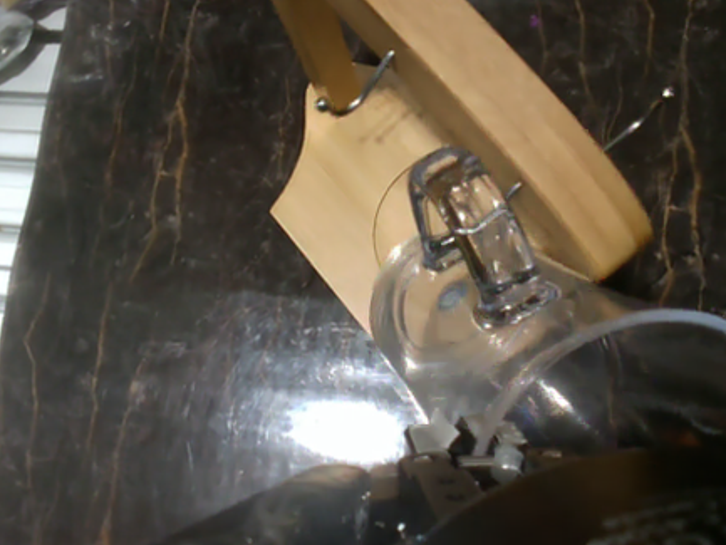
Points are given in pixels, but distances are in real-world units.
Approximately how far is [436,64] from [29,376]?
343mm

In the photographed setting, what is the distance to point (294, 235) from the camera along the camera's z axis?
0.435 meters

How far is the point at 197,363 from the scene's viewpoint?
1.425ft

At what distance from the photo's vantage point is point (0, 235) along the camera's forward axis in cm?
47.0

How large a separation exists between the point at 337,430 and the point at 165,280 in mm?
136

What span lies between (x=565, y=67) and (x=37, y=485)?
388mm

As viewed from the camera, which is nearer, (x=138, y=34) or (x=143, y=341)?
(x=143, y=341)

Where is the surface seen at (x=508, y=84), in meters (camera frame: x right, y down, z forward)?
(0.040, -0.051, 0.209)

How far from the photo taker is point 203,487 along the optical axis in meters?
0.420

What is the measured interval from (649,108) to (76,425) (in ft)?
1.224

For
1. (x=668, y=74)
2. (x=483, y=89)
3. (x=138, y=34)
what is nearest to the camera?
(x=483, y=89)

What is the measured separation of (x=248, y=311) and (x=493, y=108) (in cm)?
25.9

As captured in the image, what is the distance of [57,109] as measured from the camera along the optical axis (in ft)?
1.581

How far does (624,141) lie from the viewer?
0.430 meters

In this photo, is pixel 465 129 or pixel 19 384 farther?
pixel 19 384

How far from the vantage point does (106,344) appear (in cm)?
44.4

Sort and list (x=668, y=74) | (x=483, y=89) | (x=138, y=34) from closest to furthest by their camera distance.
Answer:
(x=483, y=89)
(x=668, y=74)
(x=138, y=34)

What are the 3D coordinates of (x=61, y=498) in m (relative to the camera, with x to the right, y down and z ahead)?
(-0.173, 0.129, 0.429)

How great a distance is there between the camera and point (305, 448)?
1.369 feet

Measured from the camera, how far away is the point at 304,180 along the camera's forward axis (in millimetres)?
440

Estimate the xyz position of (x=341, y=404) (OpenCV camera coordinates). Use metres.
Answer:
(-0.012, 0.073, 0.419)

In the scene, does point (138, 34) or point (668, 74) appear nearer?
point (668, 74)

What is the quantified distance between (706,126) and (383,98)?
178 millimetres
